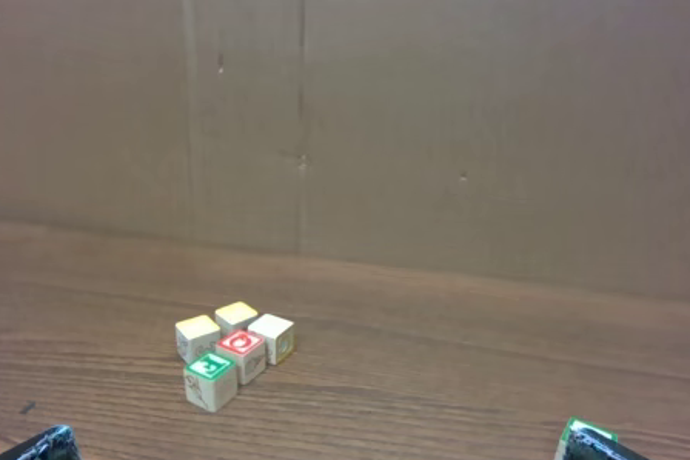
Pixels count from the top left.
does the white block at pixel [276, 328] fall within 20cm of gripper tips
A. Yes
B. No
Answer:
B
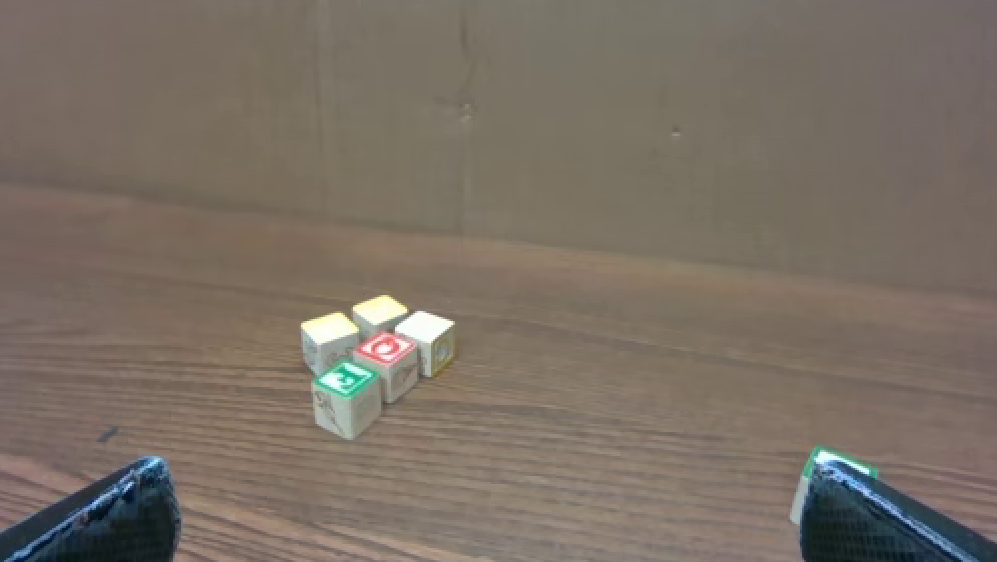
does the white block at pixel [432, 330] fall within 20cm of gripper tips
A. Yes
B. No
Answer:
B
